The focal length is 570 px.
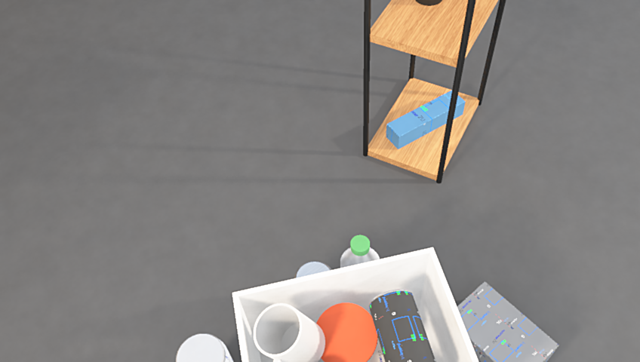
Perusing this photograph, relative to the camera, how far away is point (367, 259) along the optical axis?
35.40 inches

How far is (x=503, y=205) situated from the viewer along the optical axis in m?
1.148

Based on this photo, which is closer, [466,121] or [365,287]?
[365,287]

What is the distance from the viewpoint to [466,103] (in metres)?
1.299

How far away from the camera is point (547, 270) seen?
3.470 ft

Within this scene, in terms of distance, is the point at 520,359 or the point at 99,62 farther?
the point at 99,62

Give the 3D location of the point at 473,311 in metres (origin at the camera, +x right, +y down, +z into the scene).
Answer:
(0.253, 0.216, 0.948)

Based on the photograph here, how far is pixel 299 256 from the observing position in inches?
43.46

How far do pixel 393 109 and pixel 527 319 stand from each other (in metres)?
0.558

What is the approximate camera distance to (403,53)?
4.713ft

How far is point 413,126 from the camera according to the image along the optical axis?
1210 mm

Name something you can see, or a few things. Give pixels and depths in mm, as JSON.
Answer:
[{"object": "coaster", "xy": [348, 333], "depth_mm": 841}, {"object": "box", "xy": [502, 329], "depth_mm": 927}]

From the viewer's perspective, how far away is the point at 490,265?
1.071 metres

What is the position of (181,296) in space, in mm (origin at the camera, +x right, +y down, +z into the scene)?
(-257, 215, 1067)

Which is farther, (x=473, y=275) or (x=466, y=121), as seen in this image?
(x=466, y=121)

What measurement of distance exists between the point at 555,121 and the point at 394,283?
0.624m

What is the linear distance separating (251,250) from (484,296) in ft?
1.449

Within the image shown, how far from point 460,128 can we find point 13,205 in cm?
97.0
